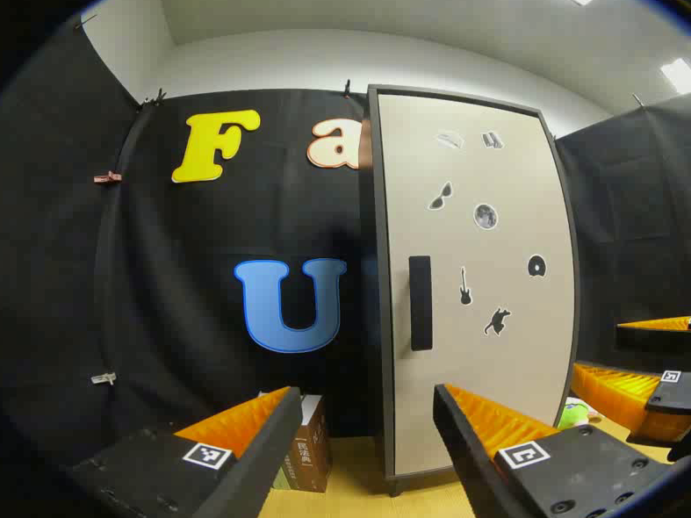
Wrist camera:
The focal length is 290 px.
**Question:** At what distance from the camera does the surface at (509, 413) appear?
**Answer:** roughly 94 mm

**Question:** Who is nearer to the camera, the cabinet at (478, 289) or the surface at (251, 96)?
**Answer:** the cabinet at (478, 289)

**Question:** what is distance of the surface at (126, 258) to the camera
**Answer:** roughly 657 mm

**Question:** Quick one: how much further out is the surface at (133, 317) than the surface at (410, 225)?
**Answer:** roughly 218 mm

